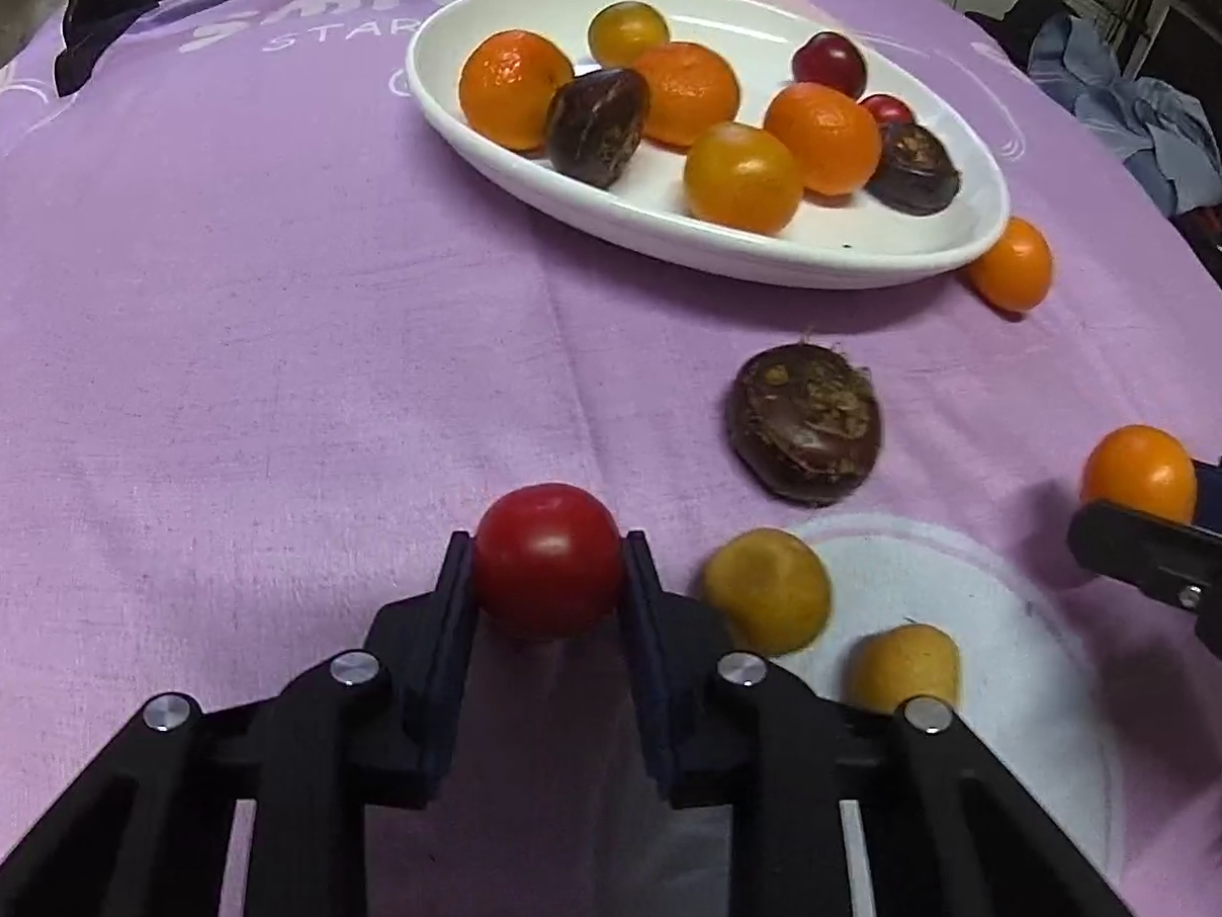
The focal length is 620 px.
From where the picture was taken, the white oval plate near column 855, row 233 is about 20 cm away.
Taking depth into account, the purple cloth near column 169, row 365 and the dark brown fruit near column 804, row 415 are 17 cm apart.
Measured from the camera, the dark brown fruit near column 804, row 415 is 14 cm away.
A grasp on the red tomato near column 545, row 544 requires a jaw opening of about 3 cm.
